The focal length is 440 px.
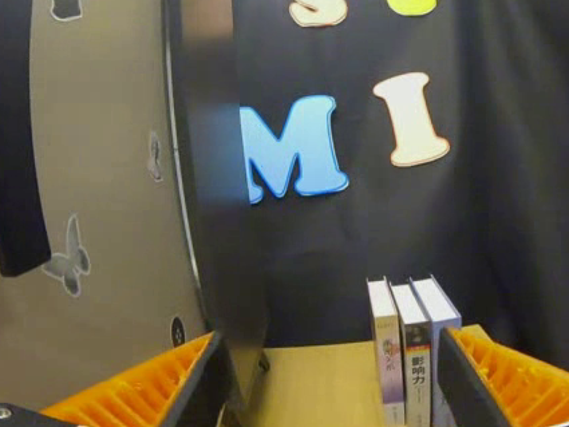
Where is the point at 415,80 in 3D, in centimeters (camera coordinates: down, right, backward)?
(-40.1, 35.5, -105.7)

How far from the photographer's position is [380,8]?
3.531 feet

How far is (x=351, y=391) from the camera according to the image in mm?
658

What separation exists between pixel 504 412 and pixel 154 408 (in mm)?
96

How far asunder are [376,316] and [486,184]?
0.67m

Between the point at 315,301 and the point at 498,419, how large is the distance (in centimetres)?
100.8

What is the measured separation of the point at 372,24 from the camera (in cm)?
107.8

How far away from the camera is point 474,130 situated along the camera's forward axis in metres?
1.03

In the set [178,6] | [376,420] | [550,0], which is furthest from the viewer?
[550,0]

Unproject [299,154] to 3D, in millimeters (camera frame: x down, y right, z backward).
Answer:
(-172, 38, -1089)

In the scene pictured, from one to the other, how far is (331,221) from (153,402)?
976mm

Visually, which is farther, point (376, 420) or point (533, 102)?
point (533, 102)

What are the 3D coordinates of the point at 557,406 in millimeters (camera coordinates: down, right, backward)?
(64, 70, -87)

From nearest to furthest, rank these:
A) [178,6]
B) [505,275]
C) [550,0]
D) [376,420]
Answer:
1. [178,6]
2. [376,420]
3. [550,0]
4. [505,275]

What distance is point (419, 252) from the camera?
1043 mm

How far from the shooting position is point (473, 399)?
108 mm

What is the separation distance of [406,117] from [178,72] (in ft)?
2.62

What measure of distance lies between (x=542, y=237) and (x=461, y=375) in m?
0.89

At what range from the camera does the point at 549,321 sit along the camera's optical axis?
2.620 ft

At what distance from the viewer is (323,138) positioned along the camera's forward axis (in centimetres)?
108.2

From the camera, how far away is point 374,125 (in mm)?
1067

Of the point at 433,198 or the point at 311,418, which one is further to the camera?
the point at 433,198

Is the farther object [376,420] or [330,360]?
[330,360]
